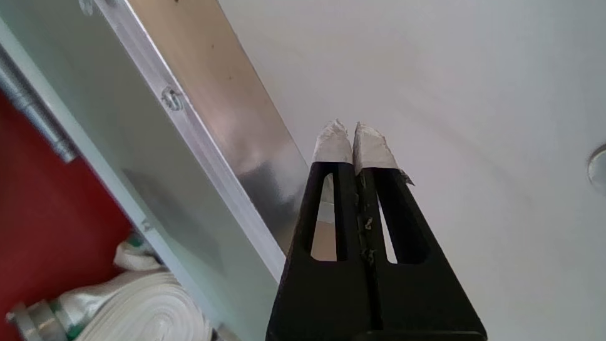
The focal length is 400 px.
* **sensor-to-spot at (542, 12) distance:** 29 cm.
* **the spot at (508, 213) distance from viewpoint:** 40 cm.
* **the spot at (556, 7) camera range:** 28 cm.
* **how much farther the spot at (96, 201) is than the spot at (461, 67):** 40 cm.
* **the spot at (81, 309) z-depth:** 66 cm.
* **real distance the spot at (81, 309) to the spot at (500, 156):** 65 cm.
